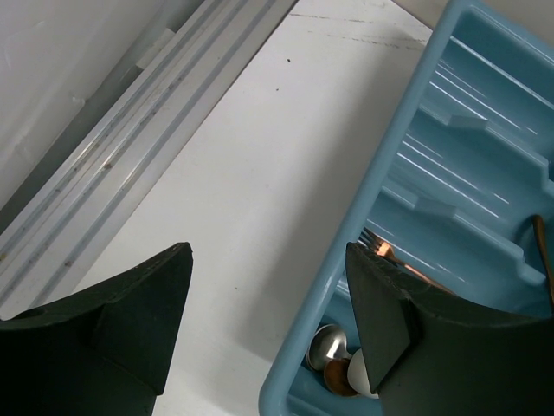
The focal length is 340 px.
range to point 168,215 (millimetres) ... 360
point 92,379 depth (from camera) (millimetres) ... 72
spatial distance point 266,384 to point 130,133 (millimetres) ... 306
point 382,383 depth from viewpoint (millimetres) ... 97
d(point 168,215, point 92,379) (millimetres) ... 300
